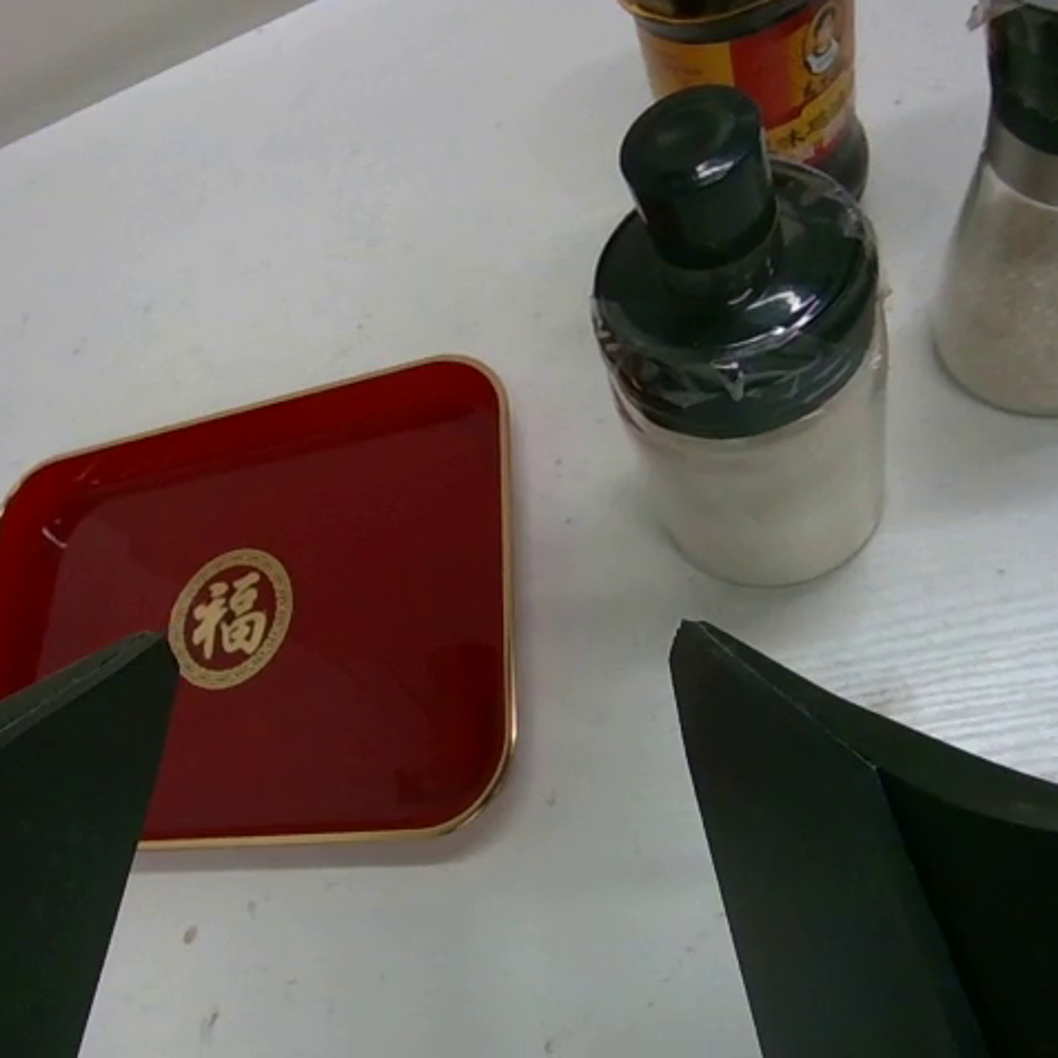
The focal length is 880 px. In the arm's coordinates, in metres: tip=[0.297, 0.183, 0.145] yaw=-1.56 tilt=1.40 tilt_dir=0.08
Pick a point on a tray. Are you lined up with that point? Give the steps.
Tray: pixel (269, 615)
Spot straight below the gripper: (616, 794)
Gap right in the image ≈ -0.120 m
Gap up in the image ≈ 0.076 m
Image right, in the arm's axes = (cos(yaw), sin(yaw)) = (cos(-1.56), sin(-1.56)) = (0.011, -1.000)
Image up, in the arm's axes = (-sin(yaw), cos(yaw)) = (1.000, 0.011)
Move = gap right × image right + gap up × image up = -0.120 × (0.011, -1.000) + 0.076 × (1.000, 0.011) = (0.075, 0.121) m
Target = tip + move = (0.297, 0.183) + (0.075, 0.121) = (0.372, 0.304) m
Length of the move = √(0.075² + 0.121²) = 0.142 m
Lined up (within 0.02 m)? 0.142 ≥ 0.02, so no
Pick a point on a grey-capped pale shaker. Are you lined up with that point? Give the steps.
Grey-capped pale shaker: pixel (1056, 238)
Spot straight below the gripper: (616, 794)
Gap right in the image ≈ 0.132 m
Gap up in the image ≈ 0.096 m
Image right, in the arm's axes = (cos(yaw), sin(yaw)) = (cos(-1.56), sin(-1.56)) = (0.011, -1.000)
Image up, in the arm's axes = (-sin(yaw), cos(yaw)) = (1.000, 0.011)
Move = gap right × image right + gap up × image up = 0.132 × (0.011, -1.000) + 0.096 × (1.000, 0.011) = (0.097, -0.131) m
Target = tip + move = (0.297, 0.183) + (0.097, -0.131) = (0.394, 0.052) m
Length of the move = √(0.097² + (-0.131)²) = 0.163 m
Lined up (within 0.02 m)? 0.163 ≥ 0.02, so no
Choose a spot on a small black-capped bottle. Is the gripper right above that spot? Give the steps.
Small black-capped bottle: pixel (746, 371)
Spot straight below the gripper: (616, 794)
Gap right in the image ≈ 0.061 m
Gap up in the image ≈ 0.054 m
Image right, in the arm's axes = (cos(yaw), sin(yaw)) = (cos(-1.56), sin(-1.56)) = (0.011, -1.000)
Image up, in the arm's axes = (-sin(yaw), cos(yaw)) = (1.000, 0.011)
Move = gap right × image right + gap up × image up = 0.061 × (0.011, -1.000) + 0.054 × (1.000, 0.011) = (0.055, -0.060) m
Target = tip + move = (0.297, 0.183) + (0.055, -0.060) = (0.352, 0.123) m
Length of the move = √(0.055² + (-0.060)²) = 0.081 m
Lined up (within 0.02 m)? 0.081 ≥ 0.02, so no
